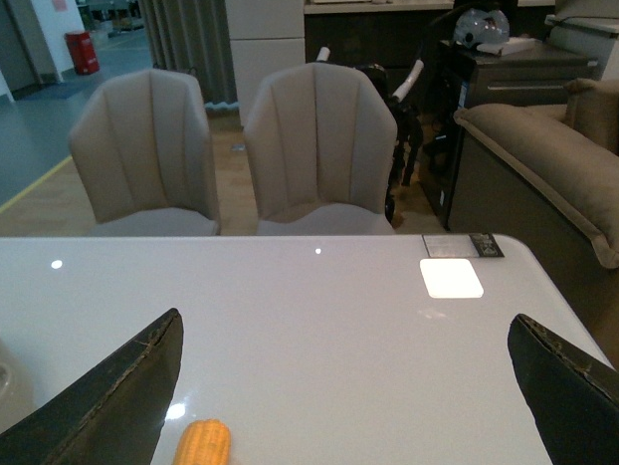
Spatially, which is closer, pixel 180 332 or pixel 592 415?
pixel 592 415

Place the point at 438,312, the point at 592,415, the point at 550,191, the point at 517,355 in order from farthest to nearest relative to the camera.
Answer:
the point at 550,191 > the point at 438,312 > the point at 517,355 > the point at 592,415

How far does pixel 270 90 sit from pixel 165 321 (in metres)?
1.051

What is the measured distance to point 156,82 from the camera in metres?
1.095

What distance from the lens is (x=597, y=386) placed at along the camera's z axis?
72 mm

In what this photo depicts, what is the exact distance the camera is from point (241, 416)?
0.463 meters

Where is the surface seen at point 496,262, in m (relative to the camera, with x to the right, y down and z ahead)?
(0.344, 0.055, 0.724)

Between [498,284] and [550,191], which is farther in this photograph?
[550,191]

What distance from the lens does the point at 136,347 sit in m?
0.082

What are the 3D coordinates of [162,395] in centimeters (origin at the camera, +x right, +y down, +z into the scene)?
(-3.3, 3.6, 8.8)

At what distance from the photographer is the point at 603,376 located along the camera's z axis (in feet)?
0.243

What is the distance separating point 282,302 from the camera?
645 mm

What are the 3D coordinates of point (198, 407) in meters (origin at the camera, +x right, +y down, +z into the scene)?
(-0.134, 0.211, 0.474)

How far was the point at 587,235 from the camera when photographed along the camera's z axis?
3.156 feet

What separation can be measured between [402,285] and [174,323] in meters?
0.613

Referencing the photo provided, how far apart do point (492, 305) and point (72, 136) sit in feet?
3.632

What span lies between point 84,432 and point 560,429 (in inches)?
3.55

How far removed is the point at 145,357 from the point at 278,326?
53.3 cm

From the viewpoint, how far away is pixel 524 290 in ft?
2.153

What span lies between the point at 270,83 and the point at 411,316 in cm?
74.5

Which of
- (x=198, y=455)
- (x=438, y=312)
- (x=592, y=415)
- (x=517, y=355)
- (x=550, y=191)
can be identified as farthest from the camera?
(x=550, y=191)

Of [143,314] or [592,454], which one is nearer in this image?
[592,454]

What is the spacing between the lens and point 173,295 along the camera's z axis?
66.7cm
